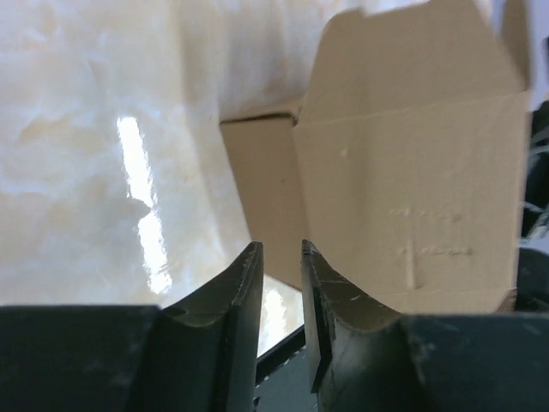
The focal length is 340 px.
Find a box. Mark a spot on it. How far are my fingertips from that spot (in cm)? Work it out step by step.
Where the fingertips would meet: at (281, 249), depth ≈ 14.9 cm
Box: at (397, 171), depth ≈ 15.6 cm
Forward = object depth - fingertip depth = 15.6 - 14.9 = 0.7 cm
Right of the fingertips ≈ 5.4 cm
Down from the fingertips ≈ -3.6 cm
Straight-line distance = sqrt(forward^2 + right^2 + down^2) = sqrt(0.7^2 + 5.4^2 + (-3.6)^2) = 6.5 cm
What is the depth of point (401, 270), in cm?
17.3
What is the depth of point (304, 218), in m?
0.186
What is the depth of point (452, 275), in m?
0.169
